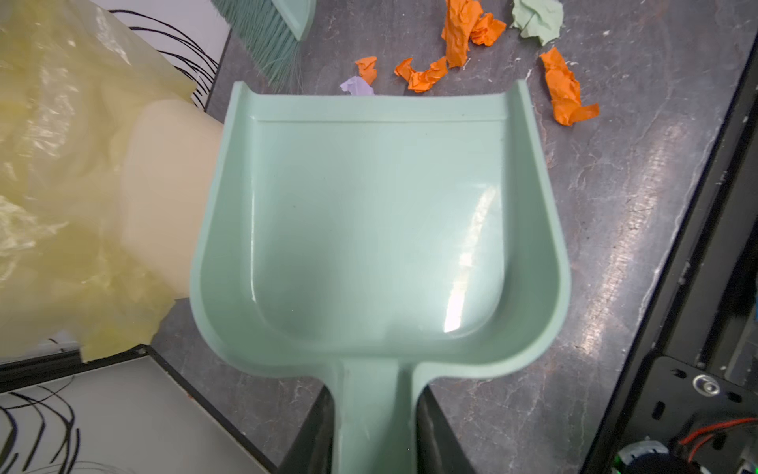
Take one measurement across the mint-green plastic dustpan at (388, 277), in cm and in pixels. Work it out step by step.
Actual span ≈ 13.3 cm
Endpoints: (191, 278), (569, 277)
Span in the image = √((569 − 191)² + (278 − 277)²) = 378 px
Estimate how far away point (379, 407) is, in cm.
8.0
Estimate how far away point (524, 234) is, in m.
0.114
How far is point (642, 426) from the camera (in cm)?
23.9
